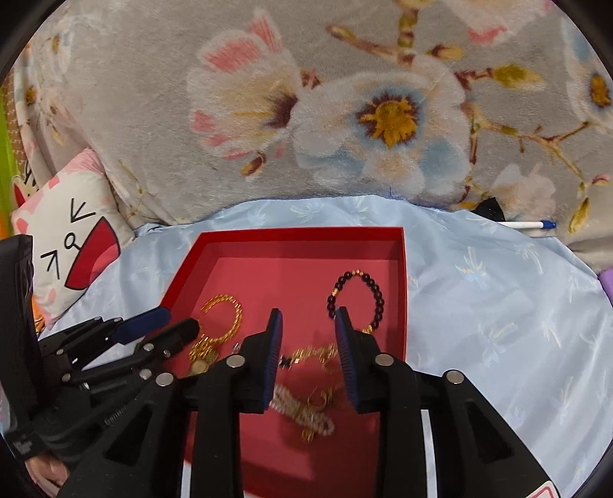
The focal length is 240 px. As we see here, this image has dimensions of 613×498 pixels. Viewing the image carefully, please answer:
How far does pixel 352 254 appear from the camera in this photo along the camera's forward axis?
24.9 cm

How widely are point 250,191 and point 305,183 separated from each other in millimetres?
95

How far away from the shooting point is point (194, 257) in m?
0.271

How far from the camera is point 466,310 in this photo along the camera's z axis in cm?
18.7

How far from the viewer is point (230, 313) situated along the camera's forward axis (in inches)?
9.86

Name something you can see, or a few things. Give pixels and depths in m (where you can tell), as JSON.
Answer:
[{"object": "gold chain", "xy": [312, 354]}, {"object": "red tray", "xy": [306, 234], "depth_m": 0.243}, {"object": "light blue cloth", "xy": [498, 306], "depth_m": 0.174}, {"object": "pearl bracelet", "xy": [303, 411]}, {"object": "black bead bracelet", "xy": [356, 298]}, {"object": "cartoon pillow", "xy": [72, 237]}]

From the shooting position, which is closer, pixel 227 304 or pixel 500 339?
pixel 500 339

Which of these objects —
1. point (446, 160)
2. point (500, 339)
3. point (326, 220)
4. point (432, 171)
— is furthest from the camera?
point (326, 220)

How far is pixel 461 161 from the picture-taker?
229 millimetres

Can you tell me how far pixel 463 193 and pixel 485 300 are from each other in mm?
161

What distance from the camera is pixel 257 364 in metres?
0.079

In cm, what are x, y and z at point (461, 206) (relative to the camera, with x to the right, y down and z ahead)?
(22.3, -7.4, 28.6)

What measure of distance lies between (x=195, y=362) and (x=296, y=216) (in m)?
0.236

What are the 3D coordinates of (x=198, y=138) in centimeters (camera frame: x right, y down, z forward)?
(-16.0, -17.3, 28.8)

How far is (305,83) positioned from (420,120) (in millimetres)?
130

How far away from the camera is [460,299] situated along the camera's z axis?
0.639ft

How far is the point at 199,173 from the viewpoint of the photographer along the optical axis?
34.7 cm

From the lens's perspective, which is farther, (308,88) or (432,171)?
(432,171)
